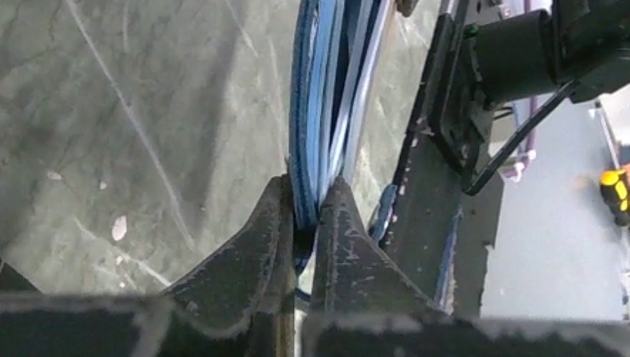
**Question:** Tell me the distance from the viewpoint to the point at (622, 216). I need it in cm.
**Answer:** 79.4 centimetres

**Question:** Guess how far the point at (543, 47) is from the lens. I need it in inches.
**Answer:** 16.3 inches

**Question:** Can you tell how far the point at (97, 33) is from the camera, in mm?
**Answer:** 213 millimetres

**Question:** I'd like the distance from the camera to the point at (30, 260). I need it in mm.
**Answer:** 186 millimetres

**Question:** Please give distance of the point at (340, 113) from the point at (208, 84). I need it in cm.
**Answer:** 13.2 centimetres

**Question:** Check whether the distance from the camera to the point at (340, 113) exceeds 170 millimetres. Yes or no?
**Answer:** No

